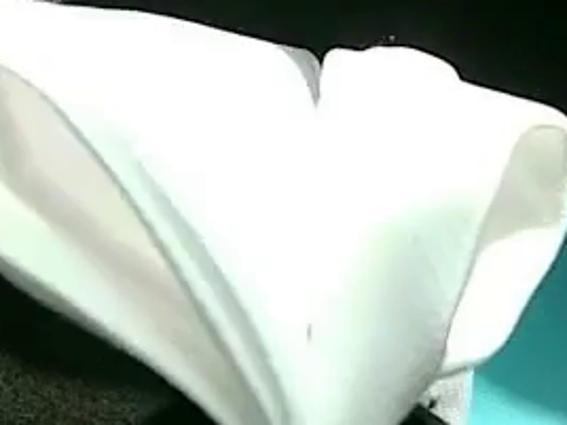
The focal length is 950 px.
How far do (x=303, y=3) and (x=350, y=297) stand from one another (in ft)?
0.884

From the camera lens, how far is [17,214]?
0.119 meters

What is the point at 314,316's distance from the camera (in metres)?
0.117

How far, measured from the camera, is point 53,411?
0.307 meters

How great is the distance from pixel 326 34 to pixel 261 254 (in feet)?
0.859

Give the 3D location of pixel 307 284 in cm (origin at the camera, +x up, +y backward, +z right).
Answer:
(-0.9, -11.8, 0.3)

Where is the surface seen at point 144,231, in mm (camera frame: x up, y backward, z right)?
(-2, -116, -16)

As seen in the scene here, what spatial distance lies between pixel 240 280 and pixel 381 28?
27.2 centimetres

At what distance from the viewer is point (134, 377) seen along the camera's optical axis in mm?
314

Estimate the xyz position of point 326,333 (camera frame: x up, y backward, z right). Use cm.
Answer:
(-1.5, -11.7, 0.5)

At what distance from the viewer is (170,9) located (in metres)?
0.362

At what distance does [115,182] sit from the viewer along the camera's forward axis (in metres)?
0.114

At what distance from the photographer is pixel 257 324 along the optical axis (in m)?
0.114

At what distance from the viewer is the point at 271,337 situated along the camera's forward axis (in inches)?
4.51

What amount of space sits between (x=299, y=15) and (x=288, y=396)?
0.895ft

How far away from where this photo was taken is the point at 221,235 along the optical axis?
11.6cm
